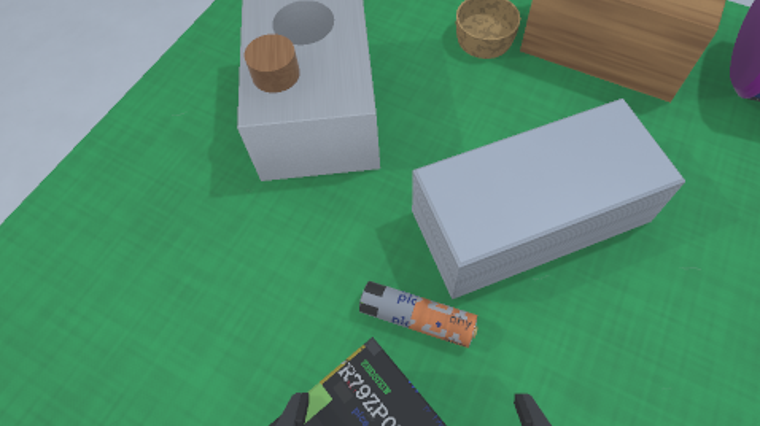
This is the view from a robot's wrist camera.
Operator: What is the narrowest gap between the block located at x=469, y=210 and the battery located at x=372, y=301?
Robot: 6 mm
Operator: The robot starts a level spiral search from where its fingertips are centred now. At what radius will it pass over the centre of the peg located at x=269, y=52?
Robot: 156 mm
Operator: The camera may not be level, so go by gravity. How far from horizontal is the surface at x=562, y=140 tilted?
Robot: 0 deg
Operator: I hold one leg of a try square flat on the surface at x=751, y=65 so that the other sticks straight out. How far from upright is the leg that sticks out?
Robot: 90 deg
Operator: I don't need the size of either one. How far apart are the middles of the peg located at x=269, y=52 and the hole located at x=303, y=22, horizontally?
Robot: 35 mm
